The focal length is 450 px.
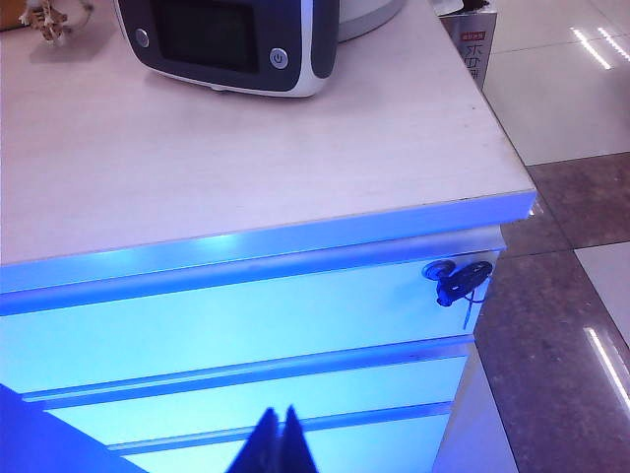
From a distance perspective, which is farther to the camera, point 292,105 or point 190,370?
point 190,370

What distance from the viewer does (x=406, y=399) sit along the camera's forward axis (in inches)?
20.38

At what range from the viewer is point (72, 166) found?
1.033 feet

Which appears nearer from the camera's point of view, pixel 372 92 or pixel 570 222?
pixel 372 92

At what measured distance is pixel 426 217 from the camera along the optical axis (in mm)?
268

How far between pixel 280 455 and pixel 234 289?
22.6 cm

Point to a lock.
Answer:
(455, 279)

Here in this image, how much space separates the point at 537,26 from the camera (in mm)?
1670

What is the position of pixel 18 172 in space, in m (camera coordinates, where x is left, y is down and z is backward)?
(0.213, -0.044, -0.316)

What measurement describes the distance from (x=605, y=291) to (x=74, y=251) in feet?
3.554

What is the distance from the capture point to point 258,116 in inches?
13.00

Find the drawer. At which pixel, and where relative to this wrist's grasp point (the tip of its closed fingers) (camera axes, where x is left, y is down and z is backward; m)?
[227, 330], offset (0.064, 0.038, -0.257)

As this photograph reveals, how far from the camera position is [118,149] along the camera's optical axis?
321mm

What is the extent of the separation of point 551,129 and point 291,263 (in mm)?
1277

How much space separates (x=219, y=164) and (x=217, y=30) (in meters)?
0.094

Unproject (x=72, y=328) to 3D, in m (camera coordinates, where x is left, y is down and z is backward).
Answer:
(0.179, 0.067, -0.324)

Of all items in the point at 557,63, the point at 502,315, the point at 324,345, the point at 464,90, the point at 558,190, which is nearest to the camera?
the point at 464,90

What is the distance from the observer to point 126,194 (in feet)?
0.952

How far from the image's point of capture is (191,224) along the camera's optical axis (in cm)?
26.8
